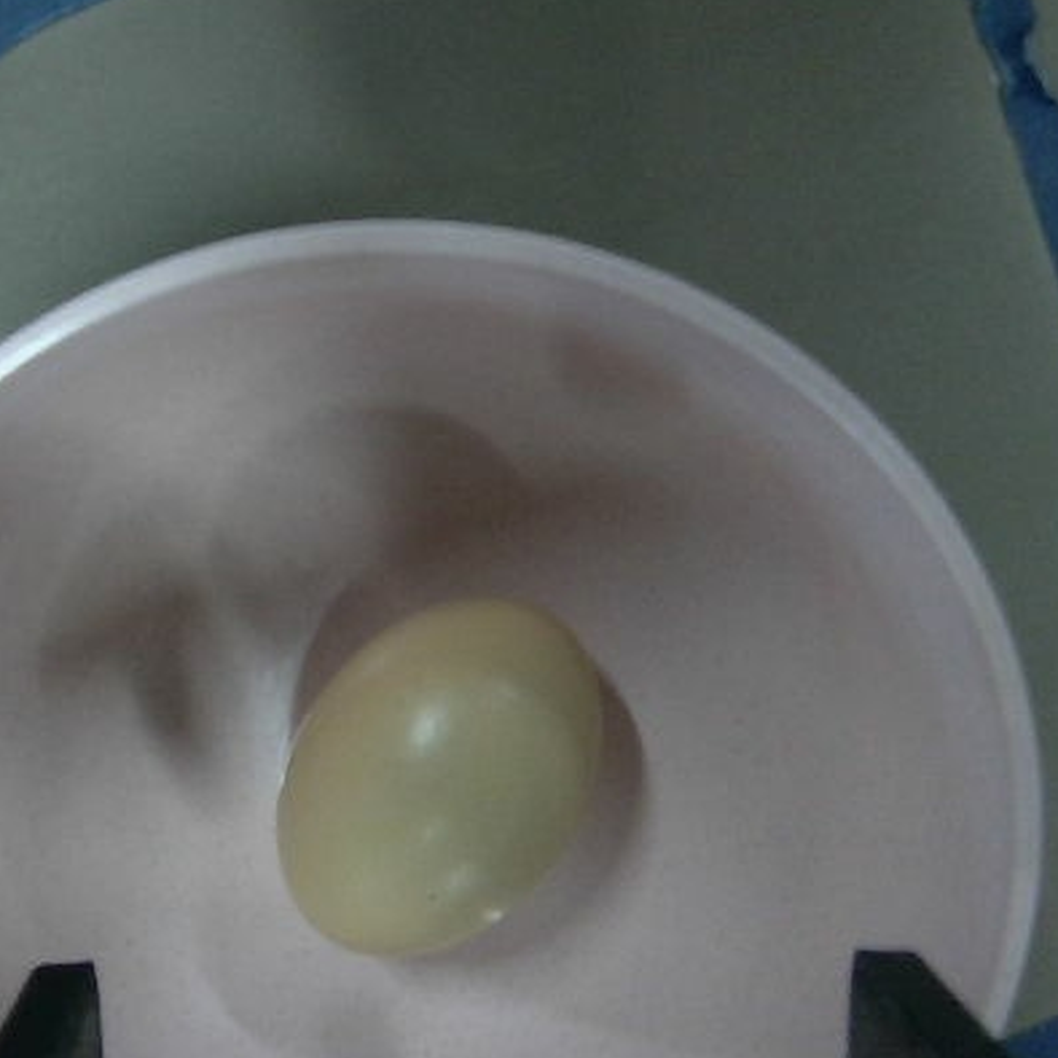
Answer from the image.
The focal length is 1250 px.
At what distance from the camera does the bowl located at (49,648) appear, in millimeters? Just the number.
187
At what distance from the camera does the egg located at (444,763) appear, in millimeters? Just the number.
171
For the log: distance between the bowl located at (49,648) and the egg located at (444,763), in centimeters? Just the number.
6
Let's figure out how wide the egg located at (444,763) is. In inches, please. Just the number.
2
